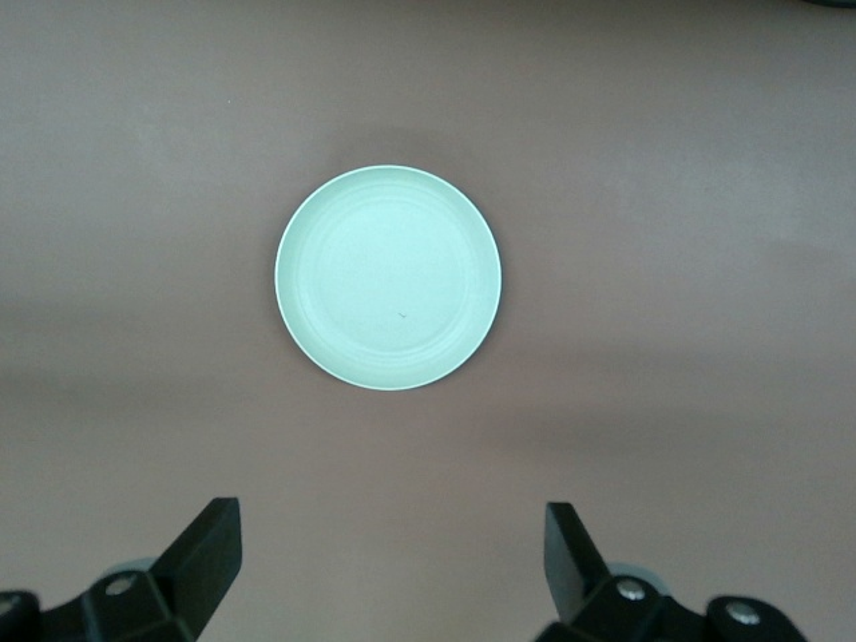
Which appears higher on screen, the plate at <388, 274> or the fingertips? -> The plate at <388, 274>
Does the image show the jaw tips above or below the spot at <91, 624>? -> Above
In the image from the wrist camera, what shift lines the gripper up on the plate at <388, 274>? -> Left: 30 mm and up: 66 mm
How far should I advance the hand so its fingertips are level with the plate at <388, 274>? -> About 383 mm
